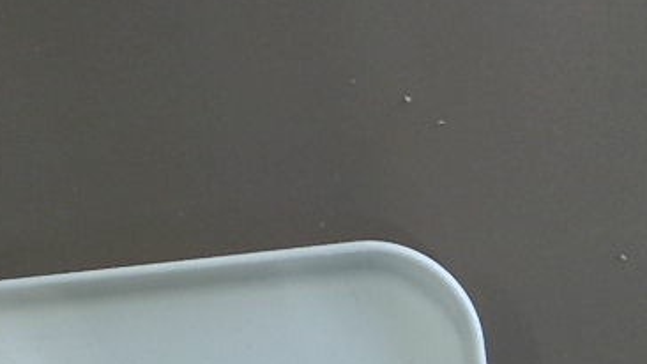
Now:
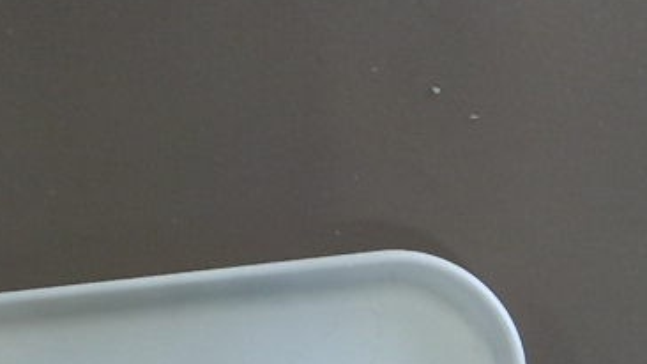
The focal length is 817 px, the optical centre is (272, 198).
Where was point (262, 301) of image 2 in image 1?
[256, 284]
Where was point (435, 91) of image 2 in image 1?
[407, 99]
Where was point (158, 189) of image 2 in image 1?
[166, 187]
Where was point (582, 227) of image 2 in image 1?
[538, 219]
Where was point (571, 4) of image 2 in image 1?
[528, 21]
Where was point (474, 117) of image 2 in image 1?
[442, 122]
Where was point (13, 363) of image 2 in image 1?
[44, 337]
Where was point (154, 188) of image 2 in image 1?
[163, 185]
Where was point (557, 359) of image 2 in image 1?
[516, 337]
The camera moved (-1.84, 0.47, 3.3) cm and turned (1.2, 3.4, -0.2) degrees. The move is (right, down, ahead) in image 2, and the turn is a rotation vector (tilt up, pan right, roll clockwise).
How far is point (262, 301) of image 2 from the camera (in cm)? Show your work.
In image 1: (256, 284)
Lens distortion: small
Corrected for the turn = (256, 284) rotated by (-1.2, -3.4, 0.2) degrees = (207, 301)
Parallax in x = 207 − 262 = -55 px
Pixels from centre = 207 − 272 = -65 px
Depth = (focal length × move right − pixels from centre × move ahead) / parallax = (817 × (-1.84) − (-65) × 3.3) / (-55) = (-1503.28 − (-214.5)) / (-55) = -1288.78 / (-55) = 23.4 cm
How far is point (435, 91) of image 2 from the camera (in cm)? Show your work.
In image 1: (407, 99)
Lens distortion: small
Corrected for the turn = (407, 99) rotated by (-1.2, -3.4, 0.2) degrees = (358, 117)
Parallax in x = 358 − 435 = -77 px
Pixels from centre = 358 − 272 = 86 px
Depth = (focal length × move right − pixels from centre × move ahead) / parallax = (817 × (-1.84) − 86 × 3.3) / (-77) = (-1503.28 − 283.8) / (-77) = -1787.08 / (-77) = 23.2 cm
